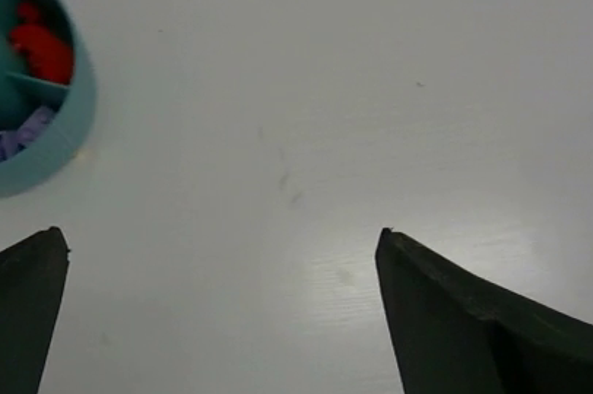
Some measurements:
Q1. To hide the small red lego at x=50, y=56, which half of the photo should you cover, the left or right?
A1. Left

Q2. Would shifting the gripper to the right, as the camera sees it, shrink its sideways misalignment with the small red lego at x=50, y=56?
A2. No

